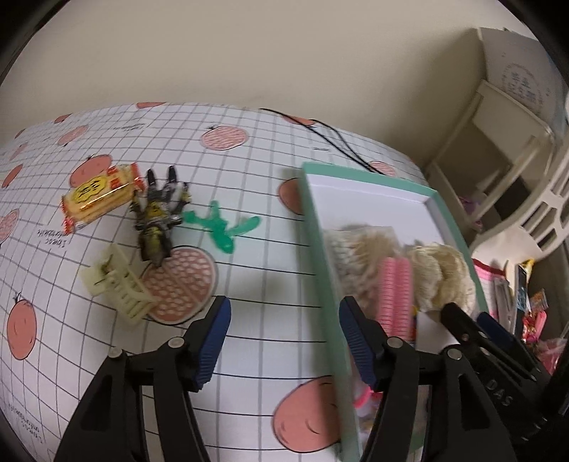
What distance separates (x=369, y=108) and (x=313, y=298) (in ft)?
1.29

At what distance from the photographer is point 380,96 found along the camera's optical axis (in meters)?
0.32

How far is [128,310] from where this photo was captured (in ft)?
0.39

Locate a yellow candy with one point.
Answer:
[97, 197]

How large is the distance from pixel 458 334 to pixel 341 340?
8.3 centimetres

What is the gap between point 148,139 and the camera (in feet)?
0.76

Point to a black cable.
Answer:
(330, 142)

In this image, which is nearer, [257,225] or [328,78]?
[257,225]

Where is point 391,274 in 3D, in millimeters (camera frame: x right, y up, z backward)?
(72, -20, -133)

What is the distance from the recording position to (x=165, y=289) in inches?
5.71

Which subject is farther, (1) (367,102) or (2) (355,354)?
(1) (367,102)

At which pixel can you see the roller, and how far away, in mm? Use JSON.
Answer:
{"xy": [395, 294], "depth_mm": 128}

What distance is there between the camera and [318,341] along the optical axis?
0.15 meters

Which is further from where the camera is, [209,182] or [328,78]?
[328,78]

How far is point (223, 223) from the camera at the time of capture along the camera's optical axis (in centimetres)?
17.2

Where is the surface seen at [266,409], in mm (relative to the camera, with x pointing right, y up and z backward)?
(-11, -111, -116)

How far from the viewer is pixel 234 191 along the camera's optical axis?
0.21m

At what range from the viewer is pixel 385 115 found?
359 millimetres

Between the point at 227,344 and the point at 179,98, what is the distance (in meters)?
0.44

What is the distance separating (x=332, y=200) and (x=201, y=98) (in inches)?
13.31
